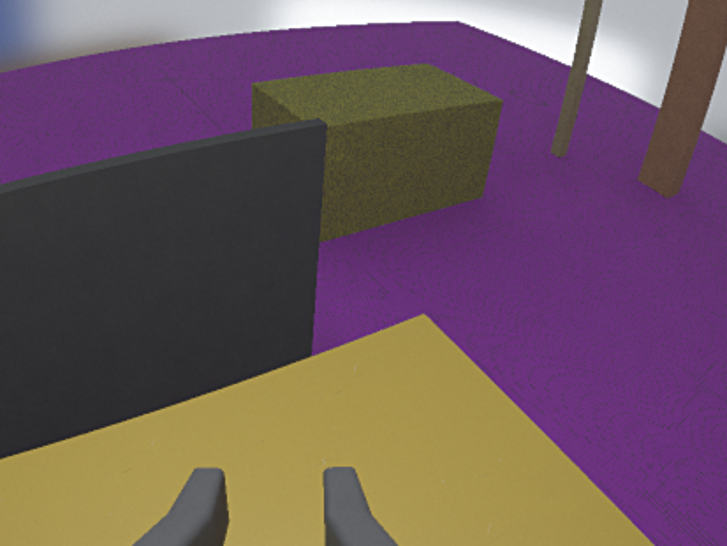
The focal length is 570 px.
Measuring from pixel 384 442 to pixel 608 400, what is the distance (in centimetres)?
139.2

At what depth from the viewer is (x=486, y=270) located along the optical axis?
2047 millimetres

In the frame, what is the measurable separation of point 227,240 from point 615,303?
1722mm

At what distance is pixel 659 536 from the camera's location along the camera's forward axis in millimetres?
1213

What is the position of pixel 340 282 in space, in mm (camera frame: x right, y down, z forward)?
(-77, 33, 1905)

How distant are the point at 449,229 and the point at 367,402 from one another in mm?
1841

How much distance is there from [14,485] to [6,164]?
259.6 cm

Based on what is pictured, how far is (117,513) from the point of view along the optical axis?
1.123 feet

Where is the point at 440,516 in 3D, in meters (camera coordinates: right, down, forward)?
(0.057, 0.173, 0.375)

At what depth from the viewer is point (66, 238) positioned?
1.706 ft

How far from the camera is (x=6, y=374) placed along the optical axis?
56.1cm

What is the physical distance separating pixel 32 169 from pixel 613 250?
104.78 inches

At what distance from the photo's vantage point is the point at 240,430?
1.365 ft

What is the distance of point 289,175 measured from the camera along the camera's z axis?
0.640 metres

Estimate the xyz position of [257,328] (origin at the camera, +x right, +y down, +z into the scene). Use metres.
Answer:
(-0.143, 0.076, 0.755)

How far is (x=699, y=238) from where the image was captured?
2.434m

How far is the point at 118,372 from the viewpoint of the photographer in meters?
0.659
